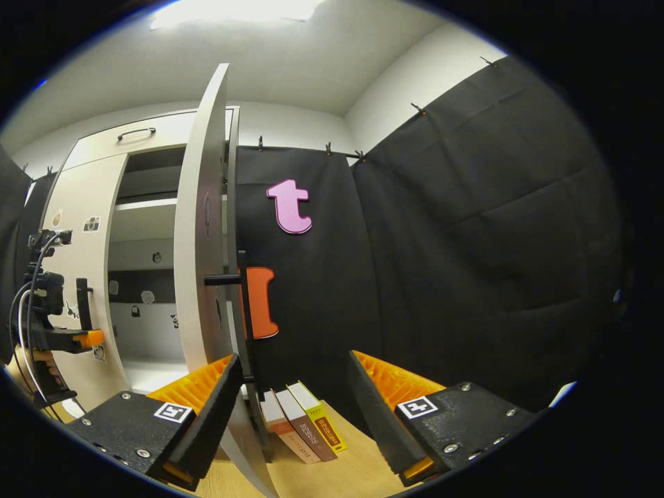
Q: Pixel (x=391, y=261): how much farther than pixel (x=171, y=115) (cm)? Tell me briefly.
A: 50.0 cm farther.
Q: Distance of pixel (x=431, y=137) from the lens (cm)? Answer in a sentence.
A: It's roughly 67.6 cm from the lens.
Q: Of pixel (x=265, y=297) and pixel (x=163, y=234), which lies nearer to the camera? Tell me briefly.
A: Pixel (x=163, y=234).
